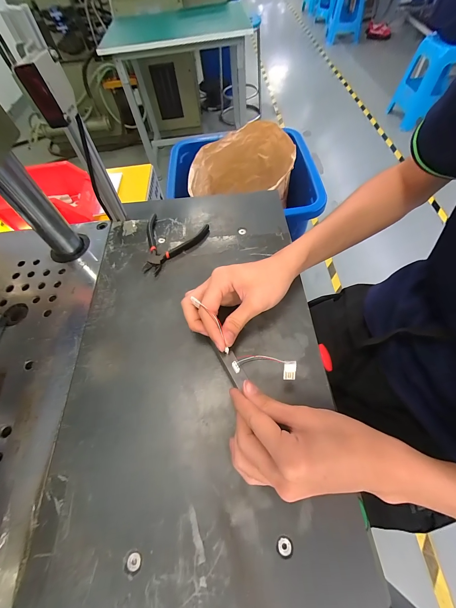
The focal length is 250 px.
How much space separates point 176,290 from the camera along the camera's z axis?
1.181 ft

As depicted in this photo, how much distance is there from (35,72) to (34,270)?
0.268 metres

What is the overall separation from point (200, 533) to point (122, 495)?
0.081m

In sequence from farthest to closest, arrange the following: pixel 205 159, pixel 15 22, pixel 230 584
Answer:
pixel 205 159 → pixel 15 22 → pixel 230 584

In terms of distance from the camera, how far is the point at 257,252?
0.388m

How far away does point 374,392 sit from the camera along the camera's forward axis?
1.298 feet

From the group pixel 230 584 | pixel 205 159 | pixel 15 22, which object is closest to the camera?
pixel 230 584

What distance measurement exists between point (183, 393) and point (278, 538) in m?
0.155

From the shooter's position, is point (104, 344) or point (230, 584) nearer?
point (230, 584)

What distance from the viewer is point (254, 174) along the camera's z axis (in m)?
0.991

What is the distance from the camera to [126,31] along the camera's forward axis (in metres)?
1.690

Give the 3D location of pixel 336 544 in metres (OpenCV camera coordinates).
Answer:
(0.094, 0.207, 0.219)

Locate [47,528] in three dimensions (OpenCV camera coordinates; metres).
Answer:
(-0.165, 0.205, 0.231)

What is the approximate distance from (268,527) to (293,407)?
0.347 ft

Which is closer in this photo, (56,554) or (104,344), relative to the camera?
(56,554)

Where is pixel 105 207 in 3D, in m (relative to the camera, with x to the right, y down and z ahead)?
(-0.202, -0.159, 0.417)

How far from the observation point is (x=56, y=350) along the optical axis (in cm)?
32.2

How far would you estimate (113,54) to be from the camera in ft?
4.477

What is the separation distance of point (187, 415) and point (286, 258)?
0.680 feet

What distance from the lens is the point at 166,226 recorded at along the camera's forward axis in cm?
42.9

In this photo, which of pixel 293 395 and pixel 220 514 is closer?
pixel 220 514

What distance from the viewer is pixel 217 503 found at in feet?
0.771

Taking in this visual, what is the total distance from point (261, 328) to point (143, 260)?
21.0 centimetres
